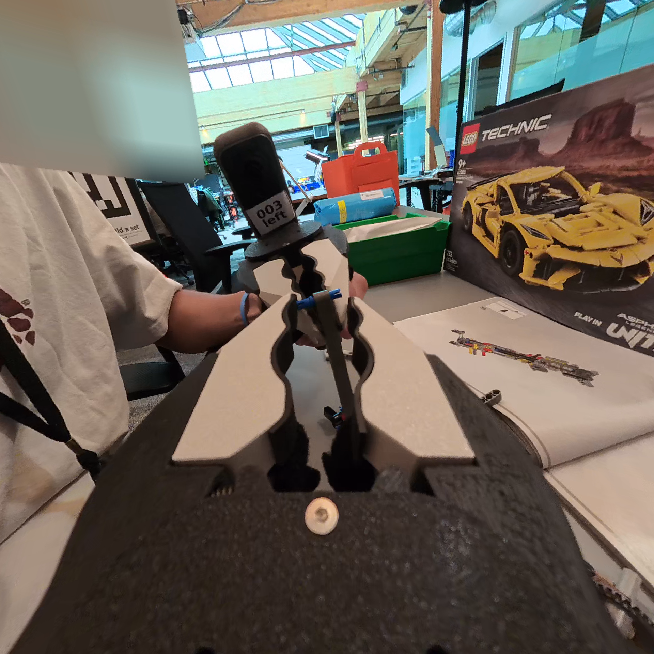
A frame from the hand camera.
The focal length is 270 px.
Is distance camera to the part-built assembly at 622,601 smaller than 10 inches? yep
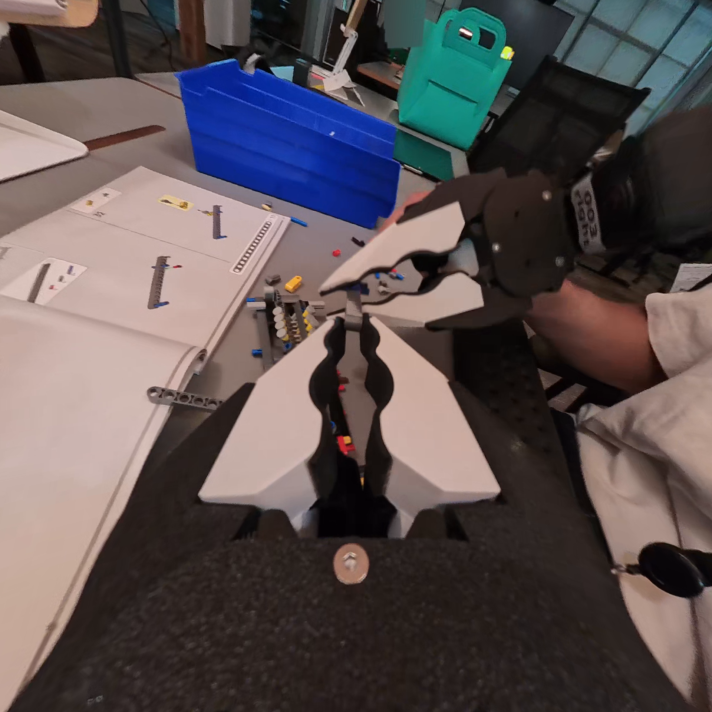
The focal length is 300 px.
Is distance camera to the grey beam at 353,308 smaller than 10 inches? yep
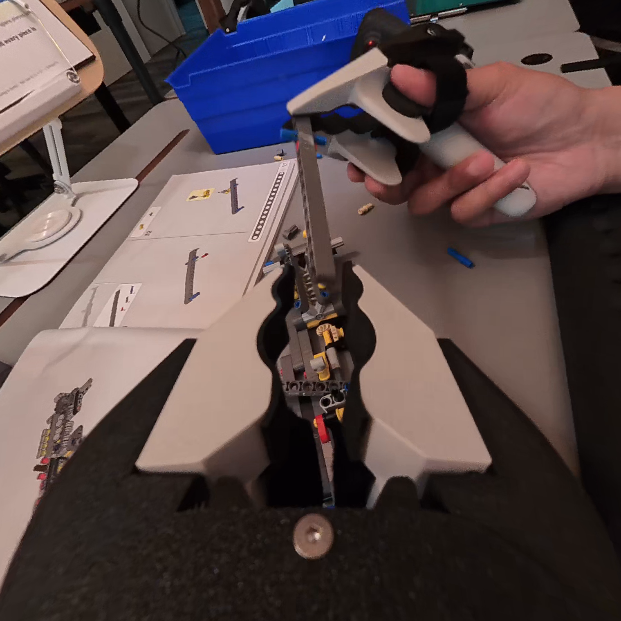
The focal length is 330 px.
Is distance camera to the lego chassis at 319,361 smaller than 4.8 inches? nope
